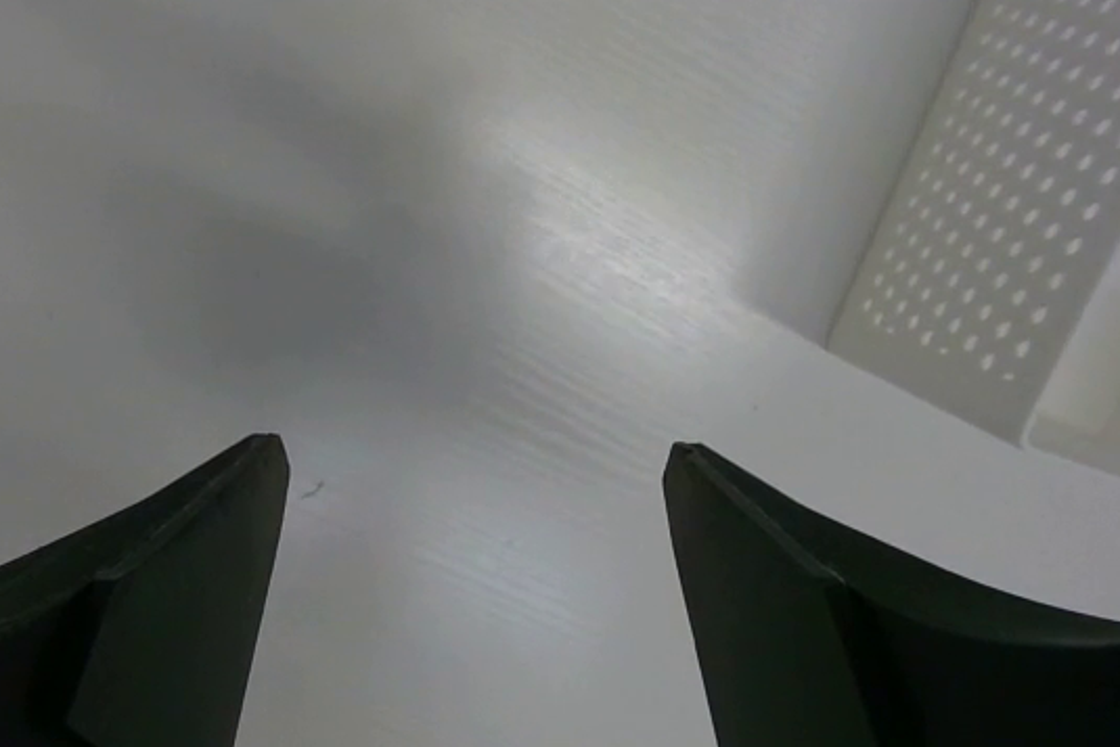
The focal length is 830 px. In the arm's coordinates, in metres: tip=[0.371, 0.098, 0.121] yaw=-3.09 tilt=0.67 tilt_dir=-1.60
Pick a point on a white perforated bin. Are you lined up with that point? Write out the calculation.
White perforated bin: at (993, 300)
Spot straight below the gripper: (445, 336)
Offset right in the image ≈ 0.146 m
Offset up in the image ≈ 0.020 m
Image right, in the arm's axes = (cos(yaw), sin(yaw)) = (cos(-3.09), sin(-3.09)) = (-0.999, -0.052)
Image up, in the arm's axes = (-sin(yaw), cos(yaw)) = (0.052, -0.999)
Move = offset right × image right + offset up × image up = 0.146 × (-0.999, -0.052) + 0.020 × (0.052, -0.999) = (-0.145, -0.028) m
Target = tip + move = (0.371, 0.098) + (-0.145, -0.028) = (0.226, 0.070) m
Length of the move = √((-0.145)² + (-0.028)²) = 0.148 m
Lined up (within 0.02 m)? 0.148 ≥ 0.02, so no
